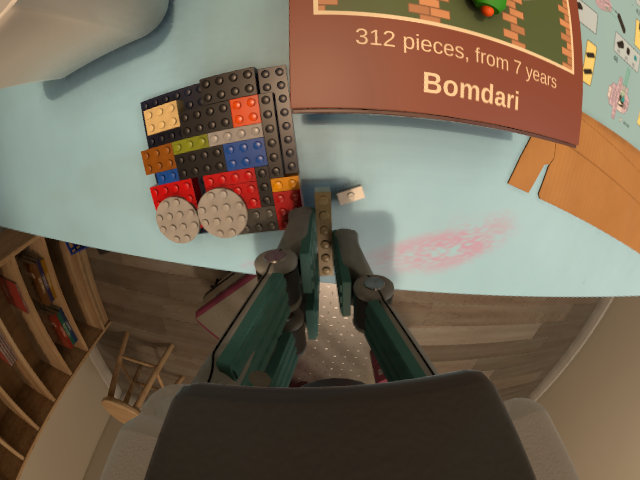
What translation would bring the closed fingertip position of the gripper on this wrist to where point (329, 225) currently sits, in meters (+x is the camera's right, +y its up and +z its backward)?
(0.002, 0.017, -0.005)

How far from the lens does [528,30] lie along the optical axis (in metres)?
0.07

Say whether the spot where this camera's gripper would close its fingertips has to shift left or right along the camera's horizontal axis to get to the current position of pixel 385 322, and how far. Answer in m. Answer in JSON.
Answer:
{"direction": "right", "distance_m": 0.017}

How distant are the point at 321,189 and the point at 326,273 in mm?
46

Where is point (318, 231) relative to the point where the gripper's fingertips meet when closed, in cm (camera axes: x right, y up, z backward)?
(-0.4, 1.4, -0.7)

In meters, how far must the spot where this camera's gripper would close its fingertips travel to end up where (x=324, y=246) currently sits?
0.01

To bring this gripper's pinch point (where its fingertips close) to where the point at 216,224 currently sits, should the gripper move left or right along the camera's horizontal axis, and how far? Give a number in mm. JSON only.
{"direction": "left", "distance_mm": 64}

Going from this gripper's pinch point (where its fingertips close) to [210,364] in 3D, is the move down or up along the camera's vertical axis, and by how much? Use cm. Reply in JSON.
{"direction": "down", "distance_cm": 1.8}

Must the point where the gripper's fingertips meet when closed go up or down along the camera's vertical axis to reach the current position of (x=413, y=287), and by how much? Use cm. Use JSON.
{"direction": "down", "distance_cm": 2.6}

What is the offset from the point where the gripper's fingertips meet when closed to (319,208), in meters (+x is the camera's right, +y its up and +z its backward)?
(-0.003, 0.026, -0.001)

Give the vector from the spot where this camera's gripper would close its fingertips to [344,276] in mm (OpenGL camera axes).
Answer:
(7, -4, 29)

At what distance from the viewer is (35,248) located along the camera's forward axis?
0.71m

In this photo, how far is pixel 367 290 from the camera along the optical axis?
3.67 inches

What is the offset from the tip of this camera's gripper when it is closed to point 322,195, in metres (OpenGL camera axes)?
(-0.002, 0.031, 0.002)

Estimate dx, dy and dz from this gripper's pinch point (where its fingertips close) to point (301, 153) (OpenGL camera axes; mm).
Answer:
(-14, 61, -23)

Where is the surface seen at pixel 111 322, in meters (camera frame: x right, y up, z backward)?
(-1.205, -0.477, -1.213)

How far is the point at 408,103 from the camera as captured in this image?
0.08 meters

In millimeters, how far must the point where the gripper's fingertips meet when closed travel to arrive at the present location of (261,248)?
66
